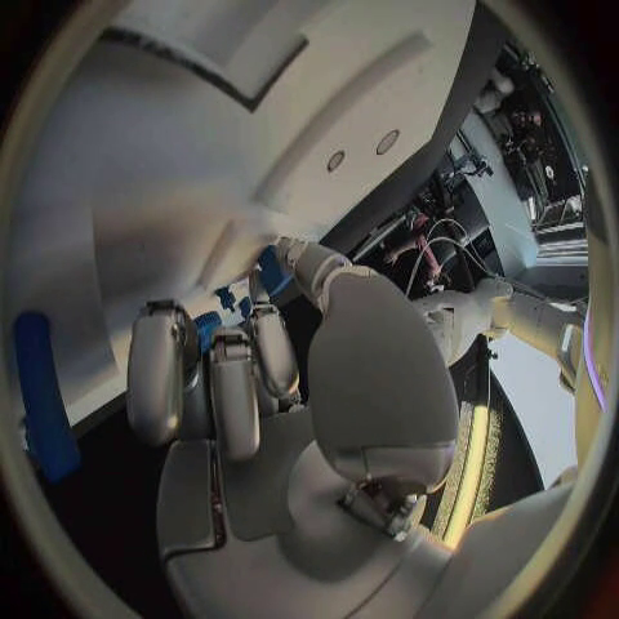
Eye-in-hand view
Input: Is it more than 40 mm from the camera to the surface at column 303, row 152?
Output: yes
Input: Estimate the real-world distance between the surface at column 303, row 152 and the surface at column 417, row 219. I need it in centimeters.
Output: The distance is about 136.8 cm.
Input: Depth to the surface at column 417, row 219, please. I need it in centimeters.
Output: The surface at column 417, row 219 sits about 105.9 cm away.
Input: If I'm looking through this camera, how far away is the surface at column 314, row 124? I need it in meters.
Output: That's 0.062 m.
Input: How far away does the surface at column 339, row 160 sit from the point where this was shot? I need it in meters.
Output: The surface at column 339, row 160 sits about 0.091 m away.
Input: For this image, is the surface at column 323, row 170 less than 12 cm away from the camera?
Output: yes
